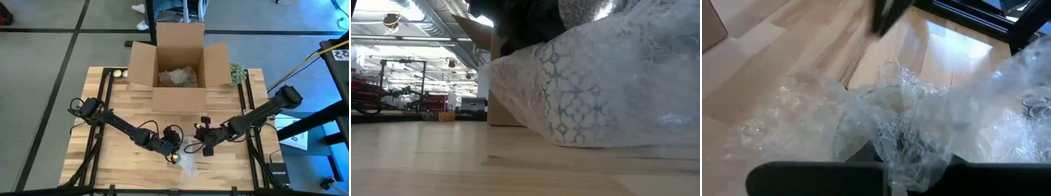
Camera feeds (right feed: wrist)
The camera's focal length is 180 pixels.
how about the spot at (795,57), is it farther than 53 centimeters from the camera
No.
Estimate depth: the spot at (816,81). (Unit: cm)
23.1 centimeters.
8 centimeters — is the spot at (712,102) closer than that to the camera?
No.
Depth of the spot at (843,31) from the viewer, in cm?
29.6 centimeters.
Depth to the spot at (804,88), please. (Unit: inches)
8.8 inches.
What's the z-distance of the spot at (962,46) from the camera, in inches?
13.6 inches.
